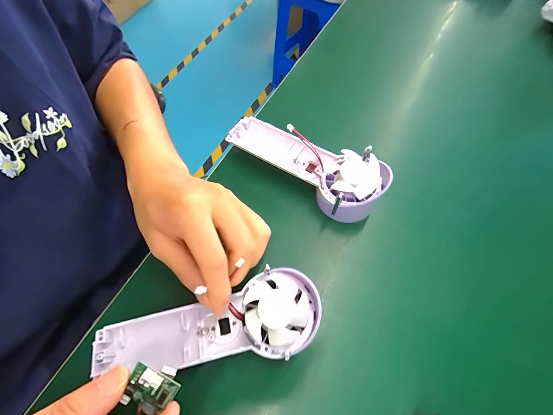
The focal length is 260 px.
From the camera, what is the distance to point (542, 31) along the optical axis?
41.9 cm

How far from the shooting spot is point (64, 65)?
0.231m

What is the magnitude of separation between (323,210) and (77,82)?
26.8 cm

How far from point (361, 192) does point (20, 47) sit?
0.285 meters

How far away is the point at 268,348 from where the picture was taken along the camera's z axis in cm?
19.8

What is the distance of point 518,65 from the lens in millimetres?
433

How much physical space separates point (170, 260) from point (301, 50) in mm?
1559

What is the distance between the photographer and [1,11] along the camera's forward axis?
0.178 metres

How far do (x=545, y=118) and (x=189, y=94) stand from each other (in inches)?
84.66

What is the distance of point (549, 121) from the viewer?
1.250 feet

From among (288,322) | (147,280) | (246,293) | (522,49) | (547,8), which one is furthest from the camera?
(522,49)

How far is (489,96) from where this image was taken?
1.563 feet

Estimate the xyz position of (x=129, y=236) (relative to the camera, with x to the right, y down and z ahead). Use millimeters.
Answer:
(-170, 34, 305)

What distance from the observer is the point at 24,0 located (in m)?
0.190

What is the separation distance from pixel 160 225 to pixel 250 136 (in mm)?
162

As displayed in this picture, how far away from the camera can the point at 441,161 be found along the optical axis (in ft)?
1.745

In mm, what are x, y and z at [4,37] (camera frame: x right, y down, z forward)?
(-186, -116, 180)

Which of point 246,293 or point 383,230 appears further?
point 383,230

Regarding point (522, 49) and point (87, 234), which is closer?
point (87, 234)

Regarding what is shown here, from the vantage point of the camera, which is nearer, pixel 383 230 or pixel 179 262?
pixel 179 262

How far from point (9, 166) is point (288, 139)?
243 mm

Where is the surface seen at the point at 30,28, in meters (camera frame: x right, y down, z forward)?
(-0.183, -0.132, 0.196)

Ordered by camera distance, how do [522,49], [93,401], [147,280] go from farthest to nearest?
1. [522,49]
2. [147,280]
3. [93,401]
